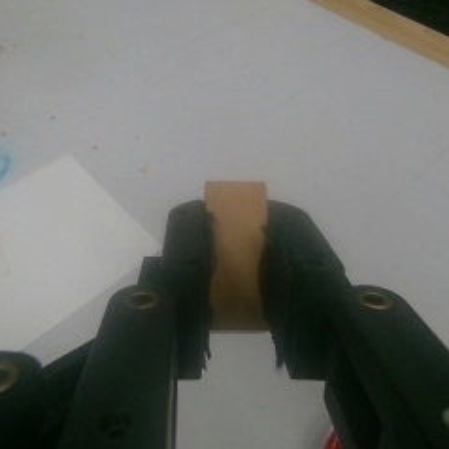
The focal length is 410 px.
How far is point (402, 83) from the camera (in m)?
0.368
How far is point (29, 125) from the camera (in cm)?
31.5
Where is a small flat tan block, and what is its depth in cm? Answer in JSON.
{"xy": [236, 248], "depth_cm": 10.2}
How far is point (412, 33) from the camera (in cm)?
45.1
